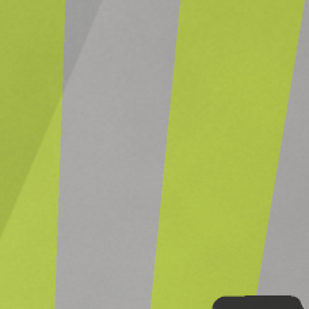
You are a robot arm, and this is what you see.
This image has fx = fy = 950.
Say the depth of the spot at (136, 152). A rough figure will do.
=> 7in
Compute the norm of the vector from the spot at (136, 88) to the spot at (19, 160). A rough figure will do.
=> 1in
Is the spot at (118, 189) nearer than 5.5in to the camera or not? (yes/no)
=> No
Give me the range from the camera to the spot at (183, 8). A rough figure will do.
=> 7in
